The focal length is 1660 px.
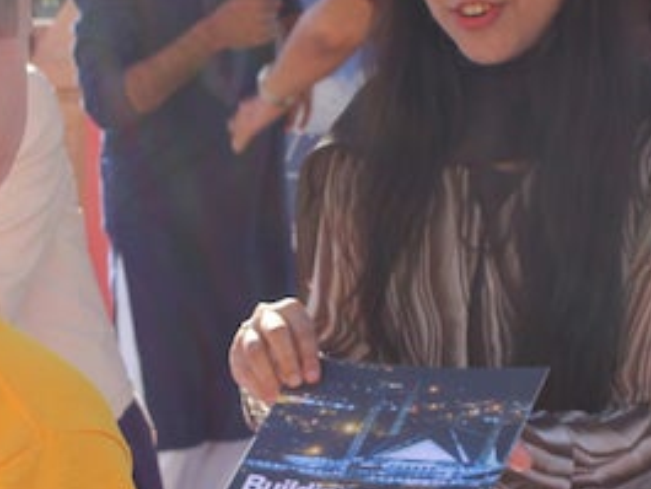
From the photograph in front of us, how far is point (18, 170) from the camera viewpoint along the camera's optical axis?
94.7 inches

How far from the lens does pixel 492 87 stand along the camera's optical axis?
6.16 ft

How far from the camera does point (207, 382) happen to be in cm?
421

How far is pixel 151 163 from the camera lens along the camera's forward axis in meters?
4.12

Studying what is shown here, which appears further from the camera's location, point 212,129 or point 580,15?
point 212,129

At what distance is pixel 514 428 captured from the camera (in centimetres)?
142

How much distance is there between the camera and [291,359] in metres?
1.62

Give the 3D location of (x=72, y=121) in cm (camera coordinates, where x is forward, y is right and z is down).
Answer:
(620, -95, -46)

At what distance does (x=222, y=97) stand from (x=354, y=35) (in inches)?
28.5

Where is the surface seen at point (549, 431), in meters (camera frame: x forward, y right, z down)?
(1.56, 0.21, 0.17)

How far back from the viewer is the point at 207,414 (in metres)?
4.21

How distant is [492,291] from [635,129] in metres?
0.23

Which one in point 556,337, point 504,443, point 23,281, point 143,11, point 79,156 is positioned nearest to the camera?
point 504,443

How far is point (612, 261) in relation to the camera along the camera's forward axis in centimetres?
172

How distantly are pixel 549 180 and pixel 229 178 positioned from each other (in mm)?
2483

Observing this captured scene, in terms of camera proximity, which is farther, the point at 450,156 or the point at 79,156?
the point at 79,156

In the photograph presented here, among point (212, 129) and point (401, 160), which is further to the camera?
point (212, 129)

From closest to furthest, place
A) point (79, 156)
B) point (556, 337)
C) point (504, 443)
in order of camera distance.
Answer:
point (504, 443), point (556, 337), point (79, 156)

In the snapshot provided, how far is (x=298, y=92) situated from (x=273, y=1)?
0.35 metres

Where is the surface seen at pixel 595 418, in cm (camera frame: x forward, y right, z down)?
(161, 26, 17)

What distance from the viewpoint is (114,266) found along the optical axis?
424 centimetres

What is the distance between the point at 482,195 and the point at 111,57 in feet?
7.91

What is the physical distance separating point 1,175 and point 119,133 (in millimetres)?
3098
